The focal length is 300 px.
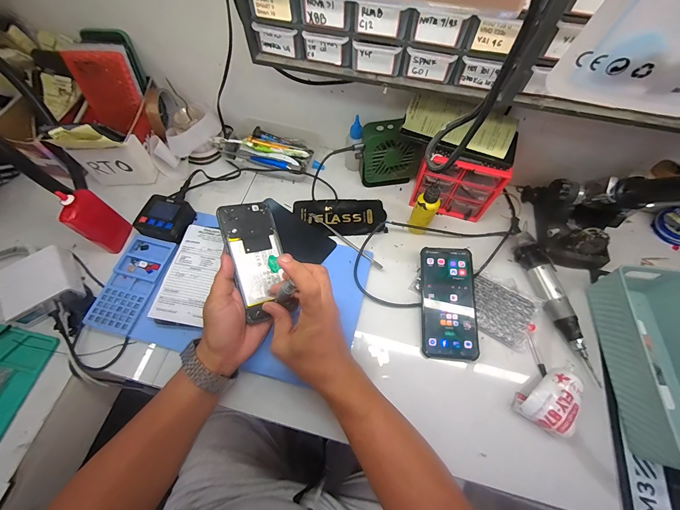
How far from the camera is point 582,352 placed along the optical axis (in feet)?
1.362

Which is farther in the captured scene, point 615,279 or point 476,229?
point 476,229

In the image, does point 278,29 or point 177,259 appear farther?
point 177,259

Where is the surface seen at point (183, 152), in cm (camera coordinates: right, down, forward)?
(-28.4, -18.6, 53.9)

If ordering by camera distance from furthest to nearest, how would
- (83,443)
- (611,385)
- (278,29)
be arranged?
1. (83,443)
2. (611,385)
3. (278,29)

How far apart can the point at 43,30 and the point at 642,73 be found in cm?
80.8

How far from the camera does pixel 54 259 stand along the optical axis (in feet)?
1.477

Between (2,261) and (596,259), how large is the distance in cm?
94.7

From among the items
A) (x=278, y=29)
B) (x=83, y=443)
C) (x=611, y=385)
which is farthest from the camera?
(x=83, y=443)

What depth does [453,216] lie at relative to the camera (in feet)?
1.753

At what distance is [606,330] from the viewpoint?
42.2 centimetres

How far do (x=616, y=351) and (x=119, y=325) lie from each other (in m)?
0.694

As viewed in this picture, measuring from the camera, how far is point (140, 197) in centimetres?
56.4

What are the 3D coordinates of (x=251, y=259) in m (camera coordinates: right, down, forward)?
(-0.122, 0.006, 0.409)

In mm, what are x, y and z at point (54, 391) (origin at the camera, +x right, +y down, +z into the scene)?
(-388, 185, 403)

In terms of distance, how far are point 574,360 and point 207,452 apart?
1.960ft

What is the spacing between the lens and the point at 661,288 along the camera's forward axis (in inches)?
17.12

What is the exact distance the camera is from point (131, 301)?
0.441m

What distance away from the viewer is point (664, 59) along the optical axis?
10.1 centimetres

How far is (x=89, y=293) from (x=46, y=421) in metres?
0.174

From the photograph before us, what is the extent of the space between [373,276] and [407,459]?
0.242 m

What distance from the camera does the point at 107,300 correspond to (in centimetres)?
43.7

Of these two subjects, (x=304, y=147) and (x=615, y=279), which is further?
(x=304, y=147)
